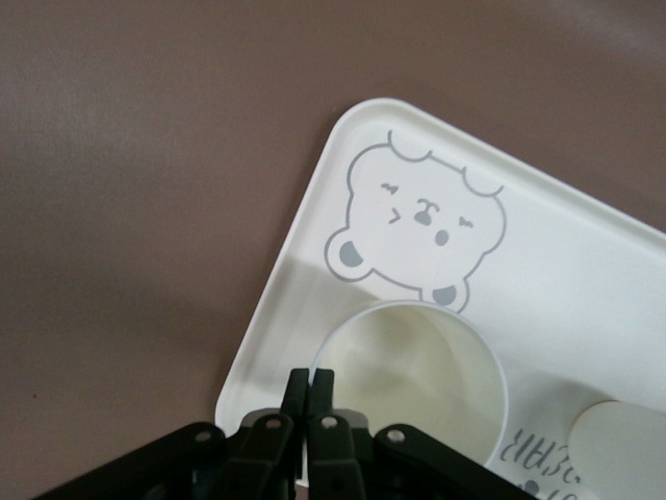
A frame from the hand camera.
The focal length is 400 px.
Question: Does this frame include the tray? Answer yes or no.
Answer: yes

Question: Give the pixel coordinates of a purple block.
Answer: The camera can't see the purple block from here.

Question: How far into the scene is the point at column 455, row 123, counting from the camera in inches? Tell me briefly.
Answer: Its depth is about 9.5 inches.

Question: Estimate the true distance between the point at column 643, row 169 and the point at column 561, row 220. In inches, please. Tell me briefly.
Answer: Just about 2.7 inches.

